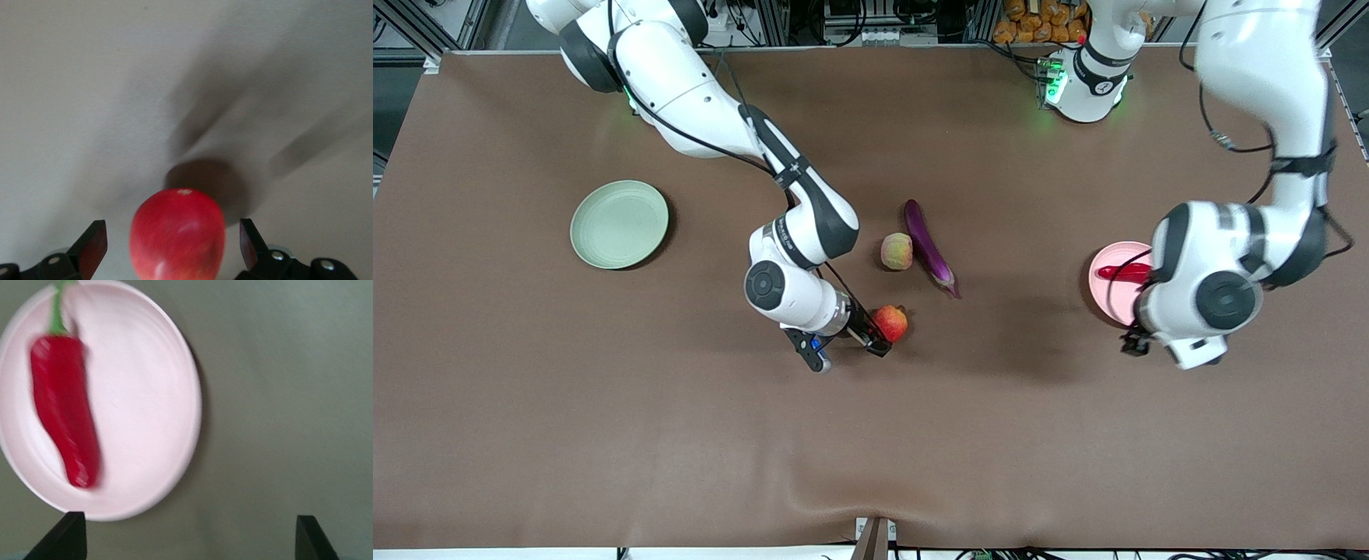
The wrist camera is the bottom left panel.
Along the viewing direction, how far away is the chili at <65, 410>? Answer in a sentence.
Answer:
Relative to the camera, the chili at <65, 410> sits at a depth of 299 millimetres.
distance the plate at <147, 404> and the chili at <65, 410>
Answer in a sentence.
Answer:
The distance separating the plate at <147, 404> and the chili at <65, 410> is roughly 67 millimetres.
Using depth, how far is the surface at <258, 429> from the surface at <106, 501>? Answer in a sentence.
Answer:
The 3D distance between the surface at <258, 429> and the surface at <106, 501> comes to 144 millimetres.
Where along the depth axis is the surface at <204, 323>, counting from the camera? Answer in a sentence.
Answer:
The surface at <204, 323> sits 284 millimetres from the camera.
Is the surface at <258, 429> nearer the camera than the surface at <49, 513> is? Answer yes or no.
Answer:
Yes
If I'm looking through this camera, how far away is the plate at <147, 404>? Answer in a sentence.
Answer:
The plate at <147, 404> lies at roughly 305 millimetres from the camera.
